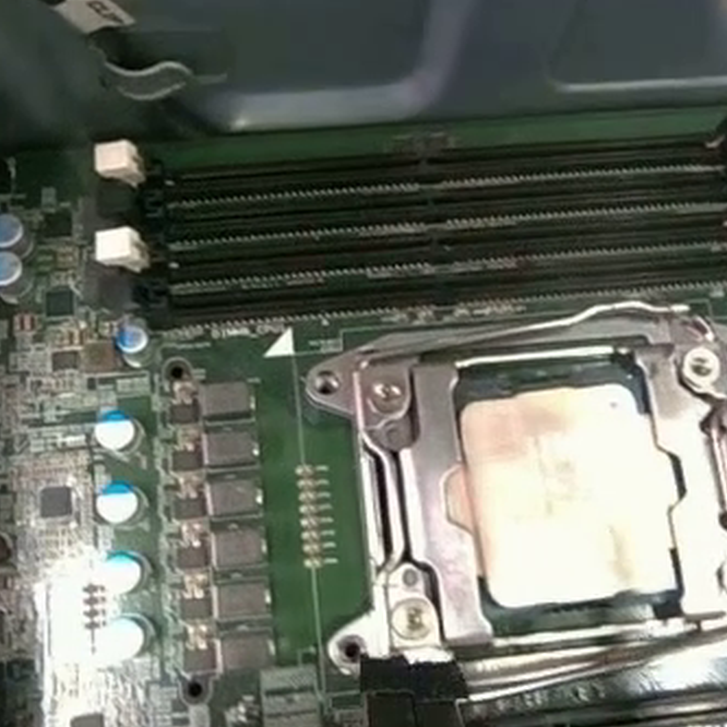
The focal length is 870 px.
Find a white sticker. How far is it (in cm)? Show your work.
Pixel: (90, 14)
Edge pixels: (57, 11), (129, 17)
Span in the image = sqrt((129 - 57)**2 + (17 - 11)**2) = 72 px
Physical span ~ 1.3 cm
Depth = focal length * physical span / span in the image = 870 * 1.3 / 72 = 15.7 cm
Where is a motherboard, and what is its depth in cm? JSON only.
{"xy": [653, 418], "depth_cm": 18.7}
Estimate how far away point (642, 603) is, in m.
0.179
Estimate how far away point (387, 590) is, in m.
0.178
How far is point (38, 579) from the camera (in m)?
0.179
